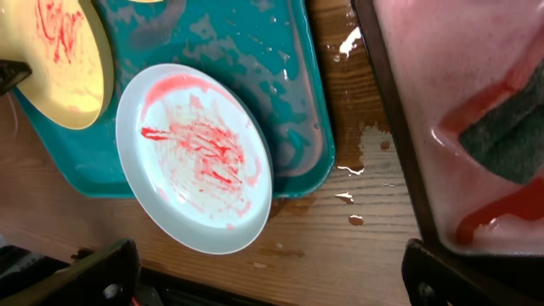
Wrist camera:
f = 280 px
What's the lateral misalignment of the light blue plate at 196,153 relative to the jaws in metres? Use a full sentence. I need to move sideways to line up with the light blue plate at 196,153, and the move is 0.071 metres to the left.
Quick check: fingertips to the light blue plate at 196,153, along the approach axis, how far in metres? Use a full sentence. Moving straight along its axis, the tool tip reaches the level of the light blue plate at 196,153 after 0.169 metres.
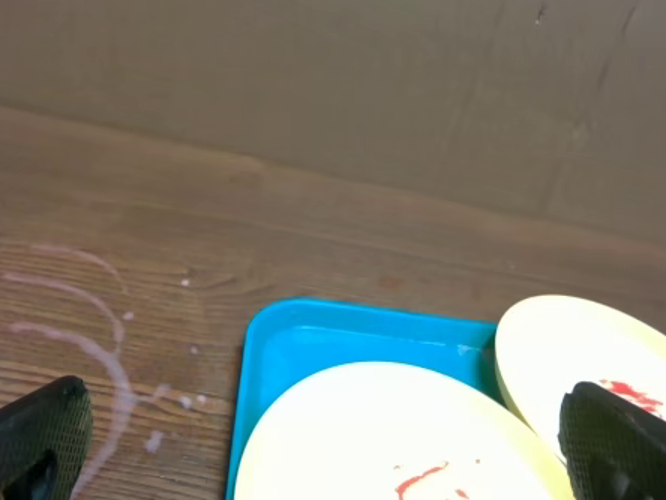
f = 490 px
What's the lateral misalignment of the tray at 281,352 relative to the jaws in metres? Use a full sentence. I need to move sideways to line up with the tray at 281,352, and the move is 0.031 metres to the left.
Quick check: fingertips to the tray at 281,352, along the approach axis, how far in metres? Use a full sentence. Moving straight along its axis, the tool tip reaches the level of the tray at 281,352 after 0.190 metres.
